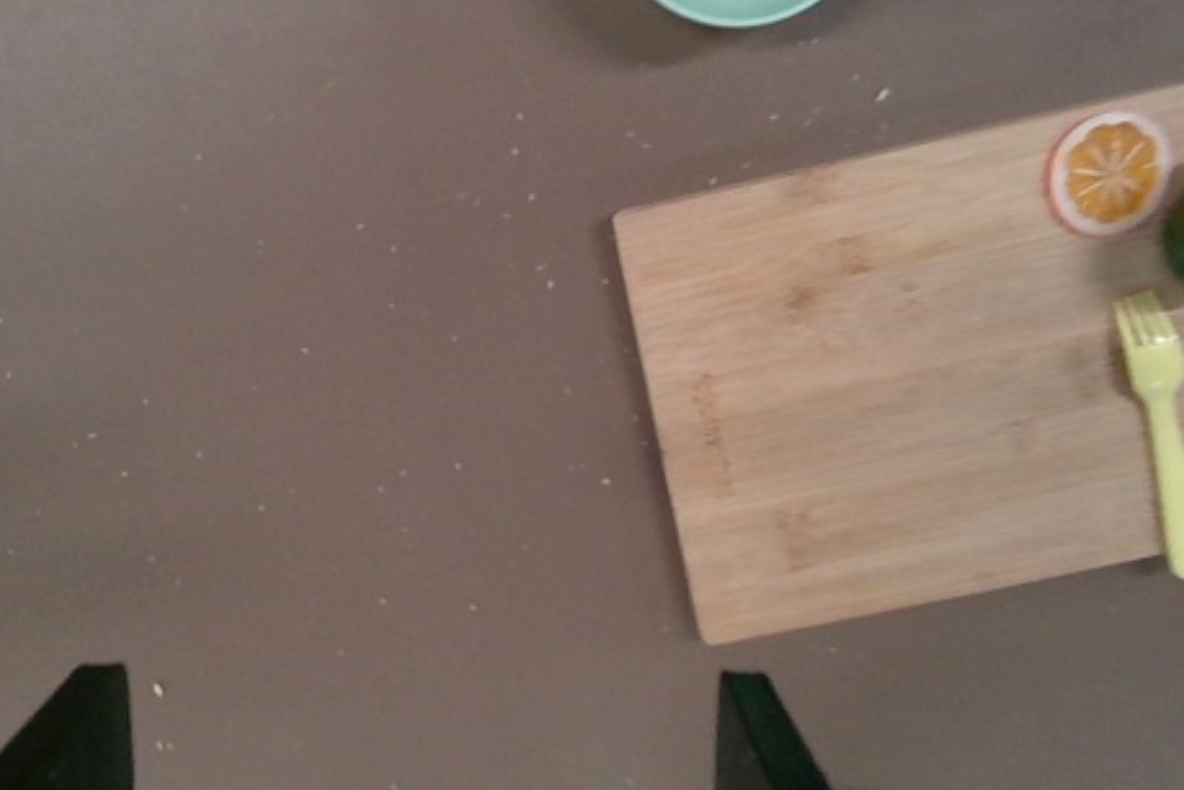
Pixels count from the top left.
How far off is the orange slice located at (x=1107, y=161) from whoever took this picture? The distance from the camera to the orange slice located at (x=1107, y=161) is 18.4 inches.
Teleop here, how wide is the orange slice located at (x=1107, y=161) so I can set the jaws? Side to side, the width of the orange slice located at (x=1107, y=161) is about 2.3 inches.
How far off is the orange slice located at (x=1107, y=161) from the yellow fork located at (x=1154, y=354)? The real-world distance between the yellow fork located at (x=1154, y=354) and the orange slice located at (x=1107, y=161) is approximately 3.9 inches.
